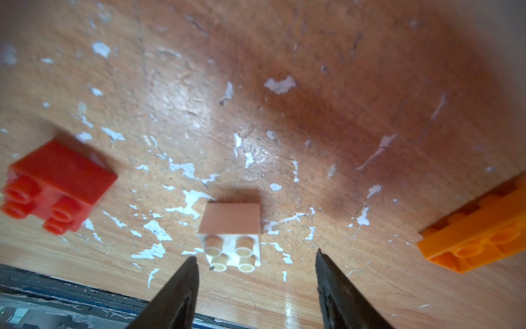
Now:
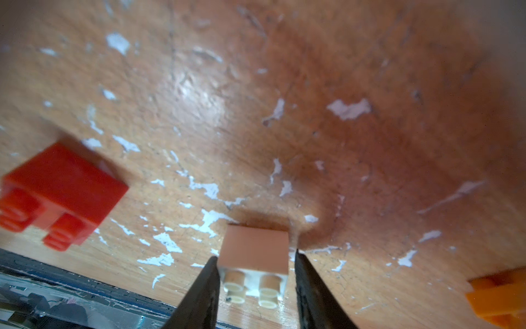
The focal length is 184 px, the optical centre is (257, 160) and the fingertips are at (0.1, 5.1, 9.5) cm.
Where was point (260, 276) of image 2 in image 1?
[236, 239]
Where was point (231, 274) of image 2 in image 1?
[210, 239]
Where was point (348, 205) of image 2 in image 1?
[301, 169]
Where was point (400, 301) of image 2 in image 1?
[373, 265]
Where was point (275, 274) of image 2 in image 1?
[247, 235]
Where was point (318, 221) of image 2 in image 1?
[282, 188]
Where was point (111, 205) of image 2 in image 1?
[103, 190]
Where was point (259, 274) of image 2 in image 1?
[234, 237]
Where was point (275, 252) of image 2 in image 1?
[247, 218]
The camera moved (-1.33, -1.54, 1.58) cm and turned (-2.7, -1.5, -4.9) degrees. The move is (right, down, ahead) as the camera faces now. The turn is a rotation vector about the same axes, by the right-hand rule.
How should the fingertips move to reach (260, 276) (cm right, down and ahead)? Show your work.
Same point in image 1: (236, 239)
Lens distortion: small
Without the rotation = (236, 239) rotated by (2.7, 1.5, 4.9) degrees = (235, 227)
Disparity in y = 227 − 276 = -49 px
Pixels from centre = 227 − 160 = 67 px
Depth = (focal length × move down − pixels from centre × move ahead) / disparity = (184 × (-1.54) − 67 × 1.58) / (-49) = (-283.36 − 105.86) / (-49) = -389.22 / (-49) = 7.9 cm
Right of the camera ≈ 0.2 cm
Down from the camera ≈ 4.7 cm
Offset = (right, down, depth) − fingertips = (0.2, 4.7, 7.9) − (0.1, 5.1, 9.5) = (0.1, -0.4, -1.6) cm
Between the fingers? maybe
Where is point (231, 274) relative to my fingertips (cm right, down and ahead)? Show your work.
Same point in image 1: (210, 239)
Lens distortion: small
Without the rotation = (210, 239) rotated by (2.7, 1.5, 4.9) degrees = (210, 224)
Disparity in y = 224 − 274 = -50 px
Pixels from centre = 224 − 160 = 64 px
Depth = (focal length × move down − pixels from centre × move ahead) / disparity = (184 × (-1.54) − 64 × 1.58) / (-50) = (-283.36 − 101.12) / (-50) = -384.48 / (-50) = 7.7 cm
Right of the camera ≈ -1.1 cm
Down from the camera ≈ 4.4 cm
Offset = (right, down, depth) − fingertips = (-1.1, 4.4, 7.7) − (0.1, 5.1, 9.5) = (-1.2, -0.7, -1.8) cm
Between the fingers? maybe
